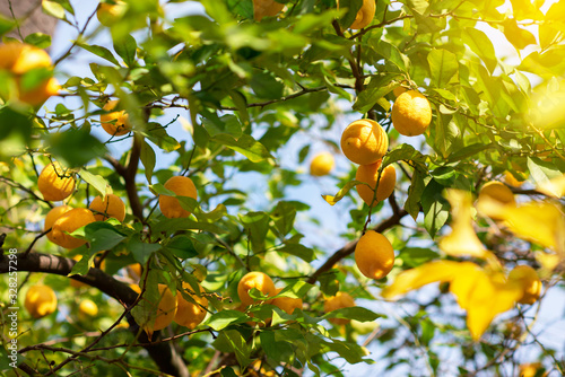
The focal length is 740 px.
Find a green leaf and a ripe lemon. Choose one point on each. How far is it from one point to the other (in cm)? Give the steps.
Green leaf: pixel (245, 147), depth ≈ 99.7 cm
Ripe lemon: pixel (364, 141), depth ≈ 93.4 cm
Gap in the image plane ≈ 15.3 cm
Depth gap = 99.7 − 93.4 = 6.3 cm
Total distance = √(gap in the image plane² + depth gap²) = √(15.3² + 6.3²) = 16.5 cm
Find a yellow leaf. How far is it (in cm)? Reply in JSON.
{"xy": [424, 277], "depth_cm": 61.8}
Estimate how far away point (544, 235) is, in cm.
62.6
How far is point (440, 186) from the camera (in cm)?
97.3
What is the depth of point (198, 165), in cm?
144.6
